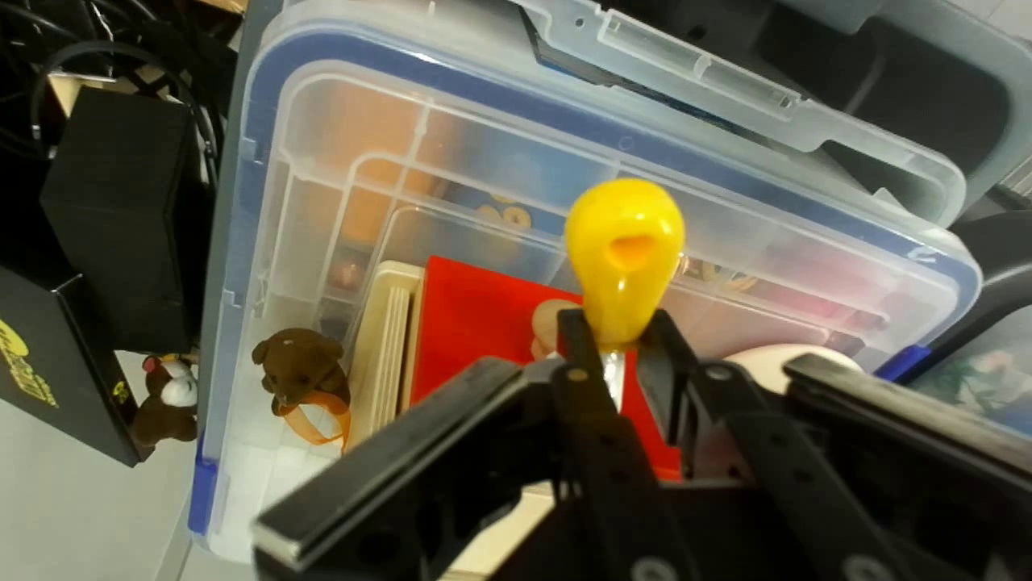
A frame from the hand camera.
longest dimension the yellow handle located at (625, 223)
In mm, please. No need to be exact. 39 mm.
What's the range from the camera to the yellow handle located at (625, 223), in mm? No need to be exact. 142 mm.
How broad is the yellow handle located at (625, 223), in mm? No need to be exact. 27 mm.
